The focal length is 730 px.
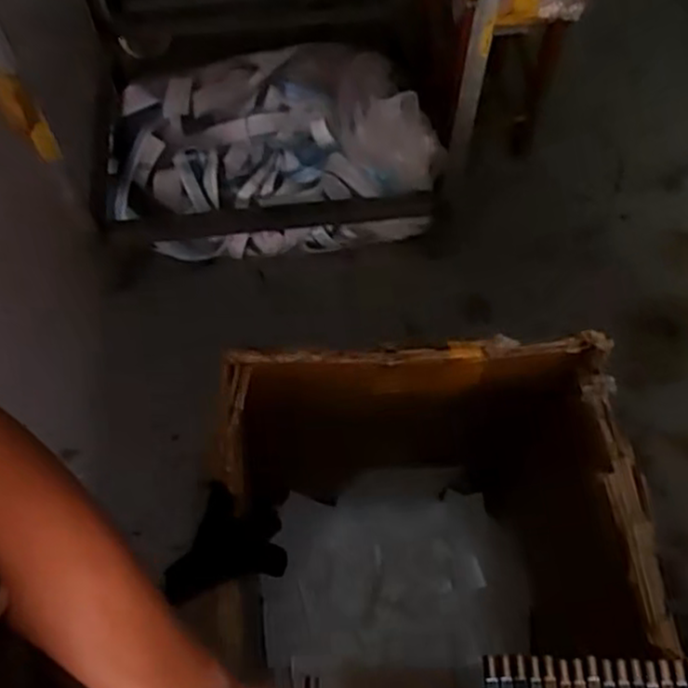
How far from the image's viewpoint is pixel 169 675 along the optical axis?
16.25 inches

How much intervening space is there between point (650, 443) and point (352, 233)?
2.307 feet

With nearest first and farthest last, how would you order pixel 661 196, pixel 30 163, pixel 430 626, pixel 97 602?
1. pixel 97 602
2. pixel 430 626
3. pixel 30 163
4. pixel 661 196

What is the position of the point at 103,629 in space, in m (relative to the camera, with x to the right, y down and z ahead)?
(-0.131, 0.156, 0.399)

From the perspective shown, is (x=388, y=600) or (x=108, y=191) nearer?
(x=388, y=600)

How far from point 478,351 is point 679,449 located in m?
0.802

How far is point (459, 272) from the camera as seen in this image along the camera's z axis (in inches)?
59.33

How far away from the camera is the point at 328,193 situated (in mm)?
1445

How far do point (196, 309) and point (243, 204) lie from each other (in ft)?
0.762

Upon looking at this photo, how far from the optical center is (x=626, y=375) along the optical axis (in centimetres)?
144.8

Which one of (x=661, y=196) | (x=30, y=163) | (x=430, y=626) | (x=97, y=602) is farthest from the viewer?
(x=661, y=196)

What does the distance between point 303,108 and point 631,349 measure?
818 mm

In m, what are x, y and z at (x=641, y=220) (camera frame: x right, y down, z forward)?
(0.648, -0.269, 1.598)

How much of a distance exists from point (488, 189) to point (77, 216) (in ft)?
2.779

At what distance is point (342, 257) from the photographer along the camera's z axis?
5.086ft

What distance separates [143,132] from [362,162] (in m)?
0.465

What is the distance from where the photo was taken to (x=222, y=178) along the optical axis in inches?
58.61

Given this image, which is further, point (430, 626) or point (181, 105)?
point (181, 105)

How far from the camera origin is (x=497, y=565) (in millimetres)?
1190

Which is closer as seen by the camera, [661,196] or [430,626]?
[430,626]

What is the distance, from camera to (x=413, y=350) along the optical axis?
0.772m

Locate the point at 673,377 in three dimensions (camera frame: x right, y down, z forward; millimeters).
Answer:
(659, 68, 1465)

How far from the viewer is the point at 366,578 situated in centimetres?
118.3
